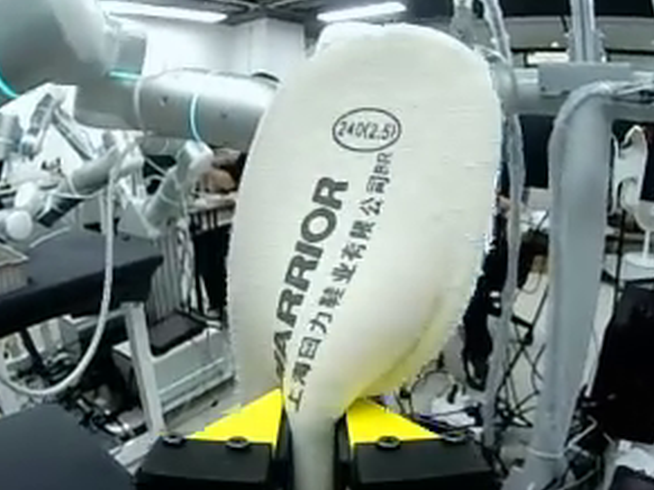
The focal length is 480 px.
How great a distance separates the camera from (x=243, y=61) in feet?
19.788

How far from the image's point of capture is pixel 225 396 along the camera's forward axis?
1.978 meters

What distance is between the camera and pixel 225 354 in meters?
1.997

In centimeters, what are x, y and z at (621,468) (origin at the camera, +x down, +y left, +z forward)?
(54.8, -71.0, 89.4)

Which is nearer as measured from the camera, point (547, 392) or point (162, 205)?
point (547, 392)

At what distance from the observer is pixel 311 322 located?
10.8 cm

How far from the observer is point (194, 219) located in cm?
222.1

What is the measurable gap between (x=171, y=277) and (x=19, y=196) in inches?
31.53

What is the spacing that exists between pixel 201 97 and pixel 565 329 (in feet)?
2.486

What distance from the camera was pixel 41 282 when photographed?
1.161 meters

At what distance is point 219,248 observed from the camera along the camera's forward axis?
245.9cm

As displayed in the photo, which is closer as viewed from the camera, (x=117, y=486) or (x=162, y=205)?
(x=117, y=486)

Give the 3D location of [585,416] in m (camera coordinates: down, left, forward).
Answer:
(0.481, -0.712, 1.112)

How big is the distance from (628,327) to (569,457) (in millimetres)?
417

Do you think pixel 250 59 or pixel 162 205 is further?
pixel 250 59

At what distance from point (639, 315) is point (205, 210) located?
189.3cm

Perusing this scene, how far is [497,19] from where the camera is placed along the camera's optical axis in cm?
82.7
